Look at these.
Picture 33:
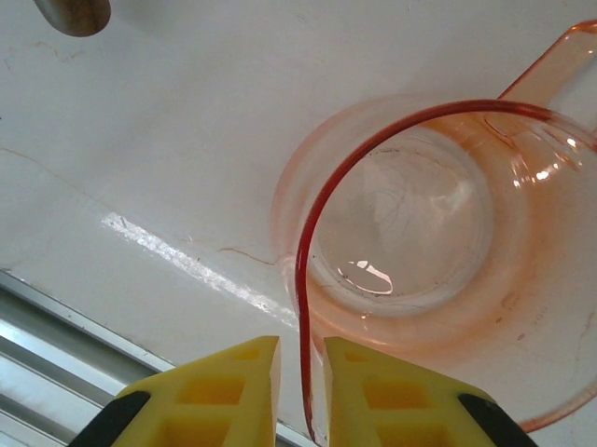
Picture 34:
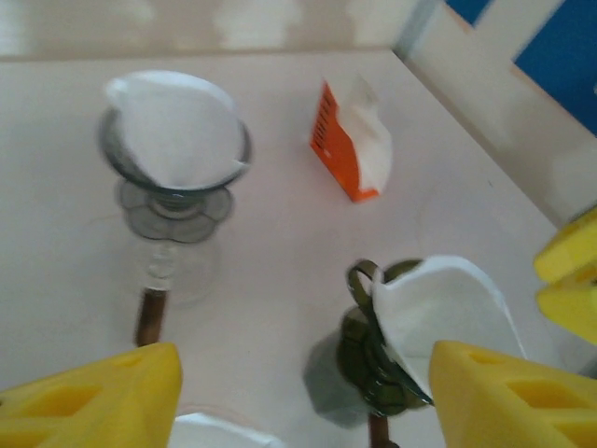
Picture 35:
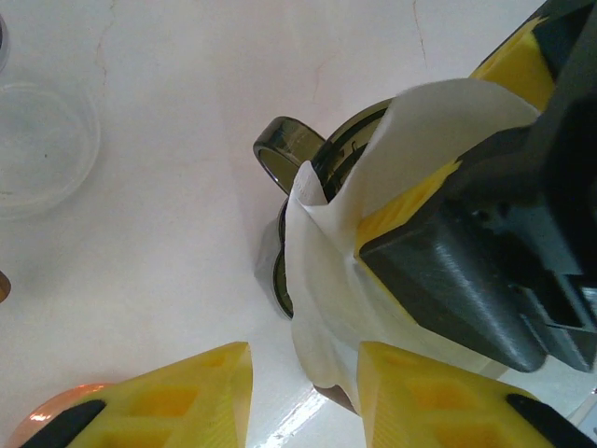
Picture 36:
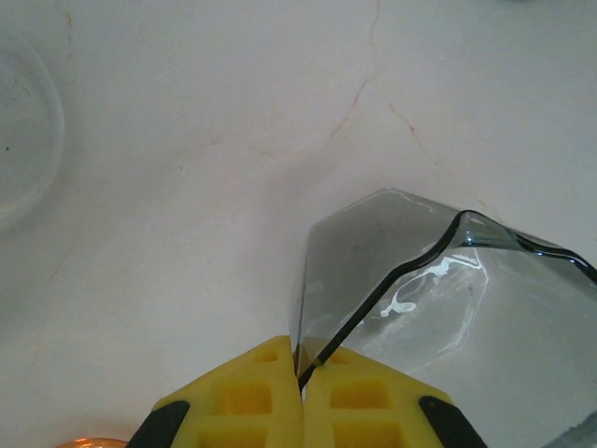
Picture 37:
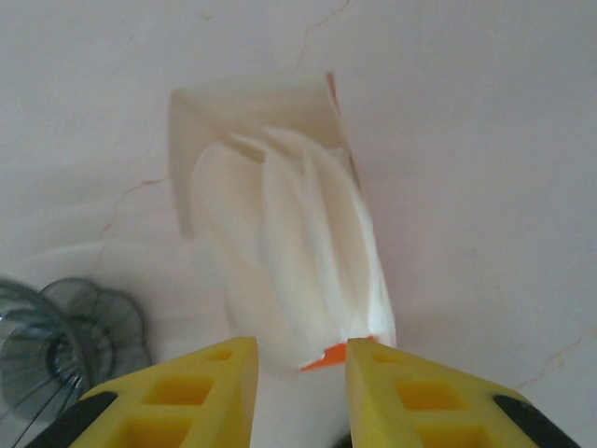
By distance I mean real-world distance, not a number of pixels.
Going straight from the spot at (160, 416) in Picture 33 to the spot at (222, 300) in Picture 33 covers eleven centimetres.
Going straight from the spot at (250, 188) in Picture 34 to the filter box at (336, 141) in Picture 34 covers thirteen centimetres.
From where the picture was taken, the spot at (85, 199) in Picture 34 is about forty-two centimetres away.
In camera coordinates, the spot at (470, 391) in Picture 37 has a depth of six centimetres.
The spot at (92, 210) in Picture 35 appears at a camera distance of twenty-five centimetres.
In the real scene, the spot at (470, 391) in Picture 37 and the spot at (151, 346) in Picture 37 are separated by twenty-two centimetres, point to point.
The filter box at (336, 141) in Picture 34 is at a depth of fifty-one centimetres.
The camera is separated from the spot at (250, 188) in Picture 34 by fifty centimetres.
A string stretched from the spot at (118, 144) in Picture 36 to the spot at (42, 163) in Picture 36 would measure four centimetres.
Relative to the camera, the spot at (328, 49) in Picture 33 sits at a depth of fifteen centimetres.
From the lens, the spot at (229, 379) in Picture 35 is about seven centimetres away.
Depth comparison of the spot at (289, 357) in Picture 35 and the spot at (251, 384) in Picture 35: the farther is the spot at (289, 357) in Picture 35.
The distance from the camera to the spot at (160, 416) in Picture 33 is six centimetres.
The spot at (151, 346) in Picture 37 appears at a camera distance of twenty-three centimetres.
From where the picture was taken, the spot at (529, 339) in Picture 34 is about forty-nine centimetres away.
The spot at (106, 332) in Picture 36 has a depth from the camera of twenty centimetres.
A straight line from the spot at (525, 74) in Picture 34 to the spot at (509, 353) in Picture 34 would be sixty-four centimetres long.
